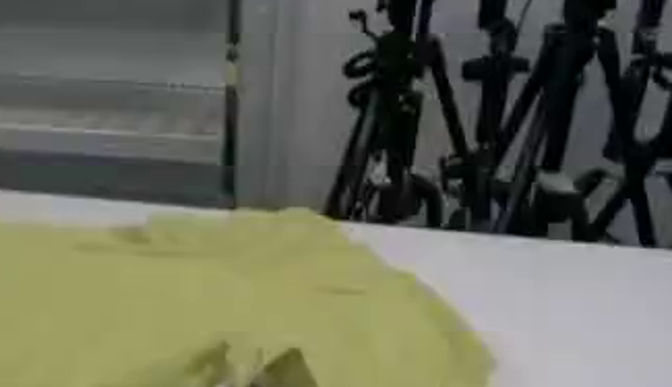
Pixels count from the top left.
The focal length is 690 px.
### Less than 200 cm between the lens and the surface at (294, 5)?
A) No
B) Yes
B) Yes

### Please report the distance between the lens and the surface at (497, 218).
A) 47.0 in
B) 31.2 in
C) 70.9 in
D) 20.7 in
A) 47.0 in

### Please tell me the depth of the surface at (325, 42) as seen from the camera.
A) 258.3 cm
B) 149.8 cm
B) 149.8 cm

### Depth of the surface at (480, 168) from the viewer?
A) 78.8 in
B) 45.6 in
B) 45.6 in

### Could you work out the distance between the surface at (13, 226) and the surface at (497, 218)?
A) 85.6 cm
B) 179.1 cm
A) 85.6 cm

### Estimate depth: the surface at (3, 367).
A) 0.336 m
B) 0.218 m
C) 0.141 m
A) 0.336 m

